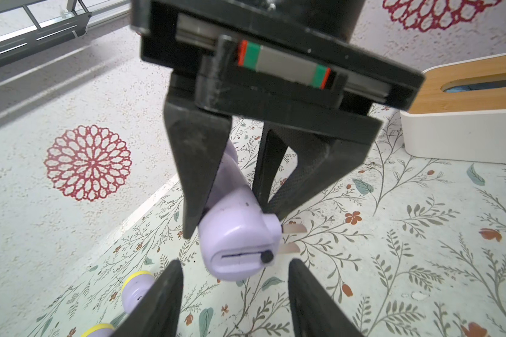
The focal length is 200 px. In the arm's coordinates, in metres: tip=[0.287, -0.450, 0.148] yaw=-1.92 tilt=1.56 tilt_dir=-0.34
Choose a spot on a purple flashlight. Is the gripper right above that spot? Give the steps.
Purple flashlight: pixel (236, 240)
Going straight down, the gripper lands at: (239, 268)
Offset right in the image ≈ 0.006 m
Offset up in the image ≈ 0.000 m
Image right, in the arm's axes = (cos(yaw), sin(yaw)) = (cos(-1.92), sin(-1.92)) = (-0.342, -0.940)
Image up, in the arm's axes = (-sin(yaw), cos(yaw)) = (0.940, -0.342)
Move = offset right × image right + offset up × image up = 0.006 × (-0.342, -0.940) + 0.000 × (0.940, -0.342) = (-0.002, -0.006) m
Goal = tip + move = (0.287, -0.450) + (-0.002, -0.006) = (0.285, -0.456) m
Distance to move = √((-0.002)² + (-0.006)²) = 0.006 m
Lined up (within 0.02 m)? 0.006 < 0.02, so yes
